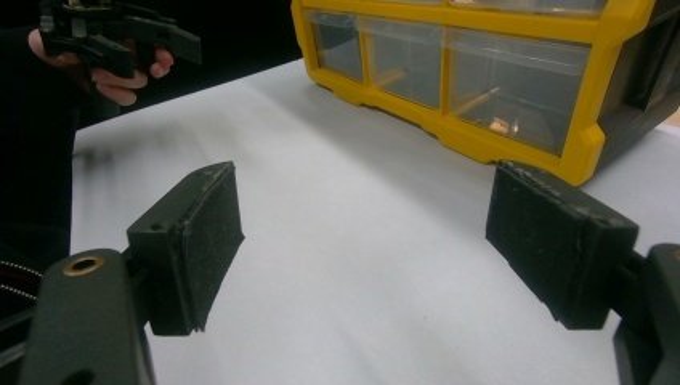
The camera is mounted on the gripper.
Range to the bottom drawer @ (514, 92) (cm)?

27.0 cm

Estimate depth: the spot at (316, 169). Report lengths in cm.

34.0 cm

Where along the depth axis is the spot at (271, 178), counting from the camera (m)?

0.339 m

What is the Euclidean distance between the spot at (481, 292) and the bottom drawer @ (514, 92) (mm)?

160 mm

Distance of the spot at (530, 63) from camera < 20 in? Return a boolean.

true

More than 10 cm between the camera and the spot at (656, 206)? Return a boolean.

true

